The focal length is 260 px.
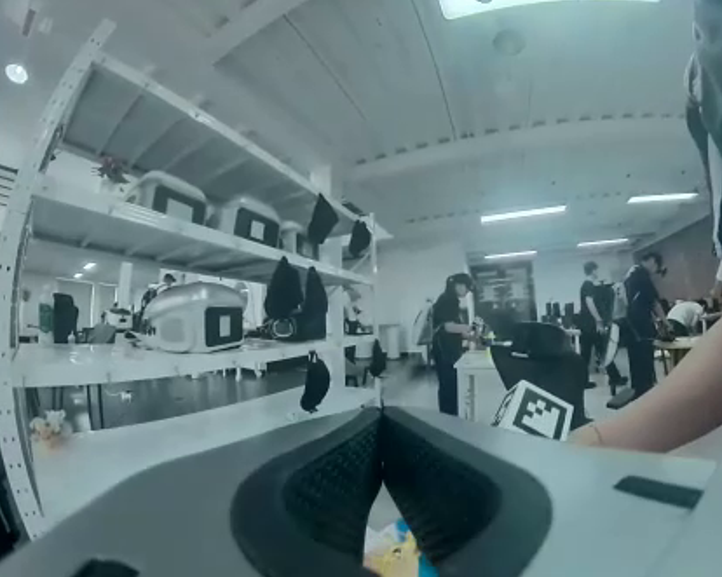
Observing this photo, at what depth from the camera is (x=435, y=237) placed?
16.514 feet

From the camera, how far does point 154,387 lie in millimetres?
2949

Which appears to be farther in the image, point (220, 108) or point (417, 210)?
point (417, 210)

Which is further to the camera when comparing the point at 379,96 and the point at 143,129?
the point at 379,96

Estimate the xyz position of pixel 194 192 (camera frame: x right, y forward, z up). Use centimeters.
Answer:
(-67.8, 93.9, 38.6)

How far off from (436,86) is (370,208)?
2.15 meters

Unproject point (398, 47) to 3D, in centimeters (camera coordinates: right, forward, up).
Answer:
(24.4, 142.6, 167.2)

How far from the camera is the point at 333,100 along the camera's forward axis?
76.06 inches

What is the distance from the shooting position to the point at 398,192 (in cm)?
357.2

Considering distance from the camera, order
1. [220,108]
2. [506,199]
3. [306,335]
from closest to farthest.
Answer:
[306,335] → [220,108] → [506,199]

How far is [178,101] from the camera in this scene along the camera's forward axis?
690 mm

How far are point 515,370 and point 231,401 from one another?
2949mm

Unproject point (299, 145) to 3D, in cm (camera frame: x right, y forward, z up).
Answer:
(-57.0, 218.6, 129.5)

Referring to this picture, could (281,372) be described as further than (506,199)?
Yes

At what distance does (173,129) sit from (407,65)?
167.9cm

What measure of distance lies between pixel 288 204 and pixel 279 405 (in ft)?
4.15

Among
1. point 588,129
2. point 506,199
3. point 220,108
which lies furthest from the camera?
point 506,199

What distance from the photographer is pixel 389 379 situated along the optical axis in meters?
4.46

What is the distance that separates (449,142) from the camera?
8.163 feet

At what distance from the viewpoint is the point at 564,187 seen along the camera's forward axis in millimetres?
3122

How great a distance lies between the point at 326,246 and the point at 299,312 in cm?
120.4

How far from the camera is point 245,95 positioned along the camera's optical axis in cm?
158.2

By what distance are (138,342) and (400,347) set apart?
15.920ft
